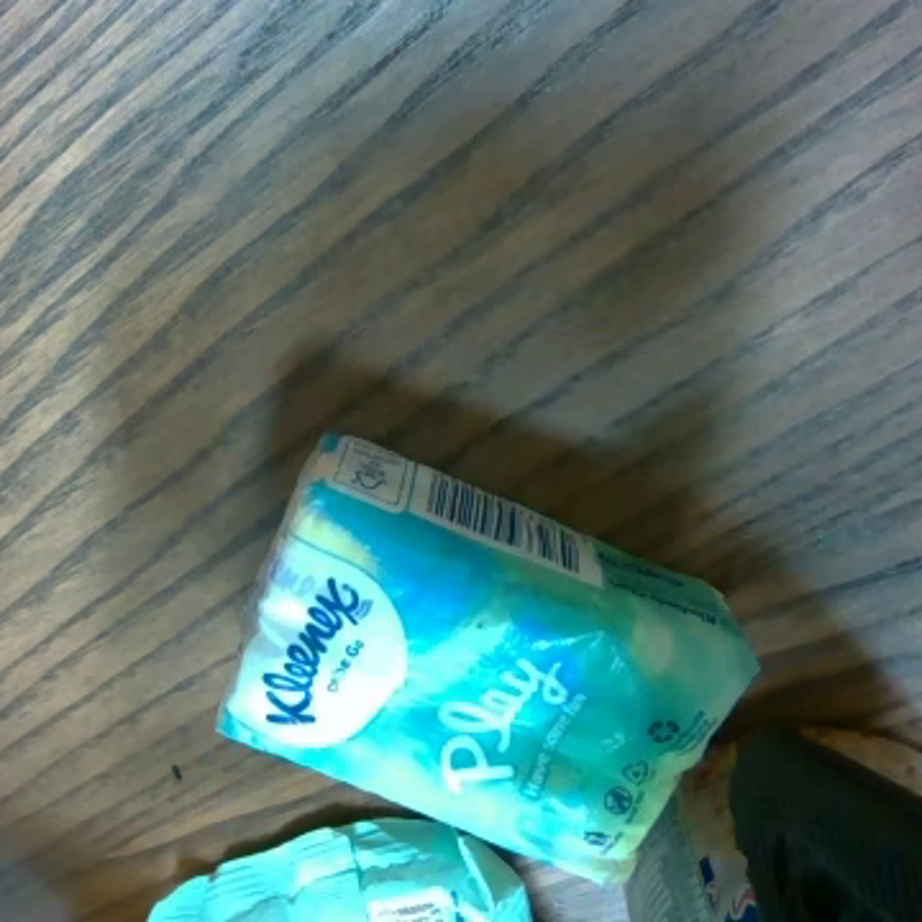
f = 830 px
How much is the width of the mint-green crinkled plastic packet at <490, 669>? about 7.4 centimetres
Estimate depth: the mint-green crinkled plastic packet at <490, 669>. about 12.7 centimetres
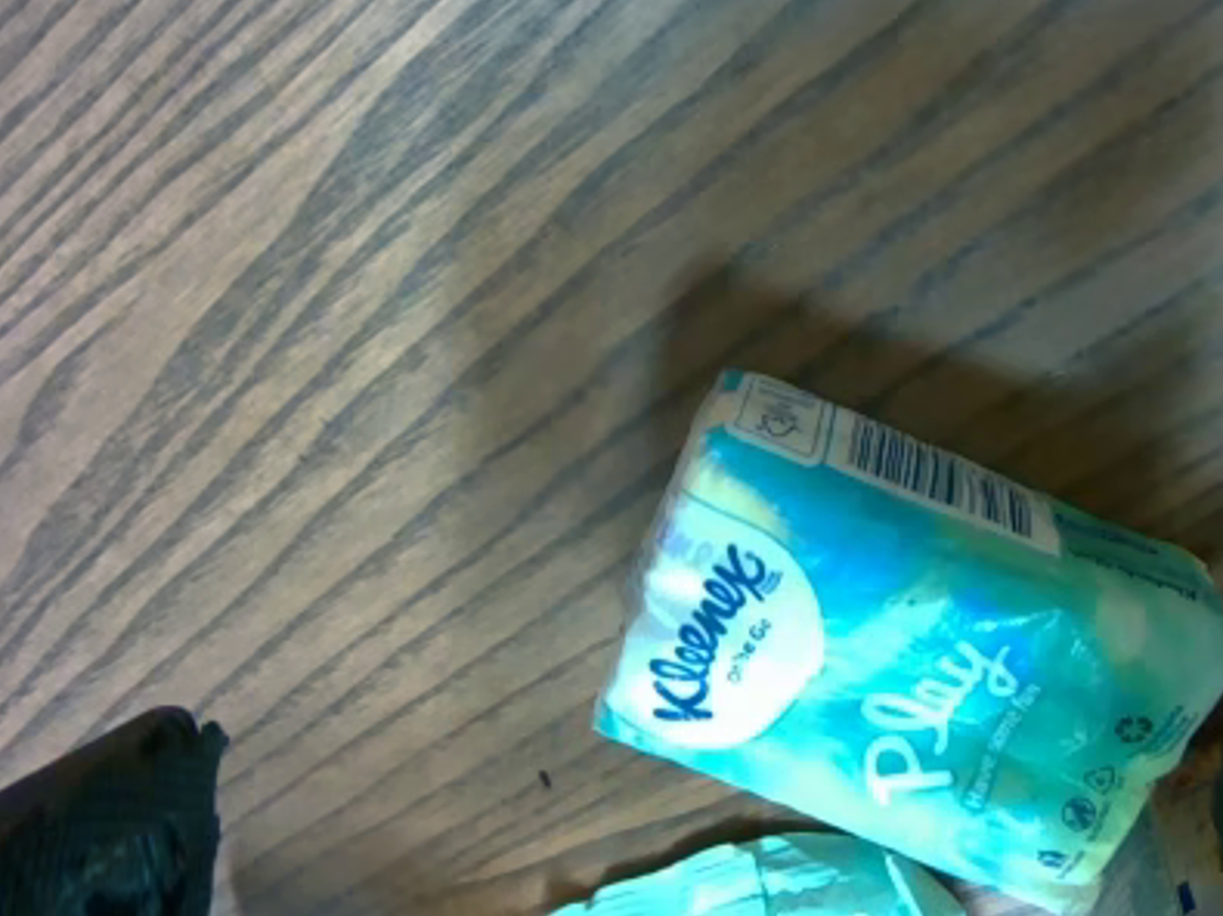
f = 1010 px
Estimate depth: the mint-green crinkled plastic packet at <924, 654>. about 12.7 centimetres
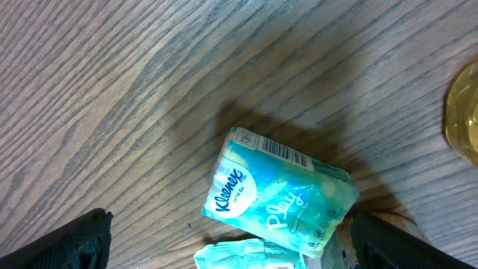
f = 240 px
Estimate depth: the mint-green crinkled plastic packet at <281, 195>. about 12.7 centimetres
